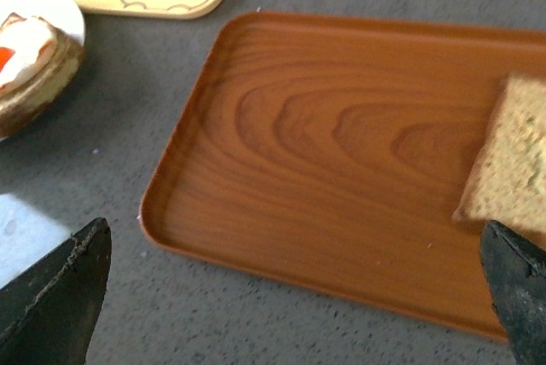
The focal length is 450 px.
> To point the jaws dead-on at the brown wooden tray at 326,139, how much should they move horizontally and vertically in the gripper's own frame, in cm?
It's 4.0 cm to the right and 9.6 cm down.
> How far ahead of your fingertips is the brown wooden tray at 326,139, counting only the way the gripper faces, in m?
I'd say 0.200 m.
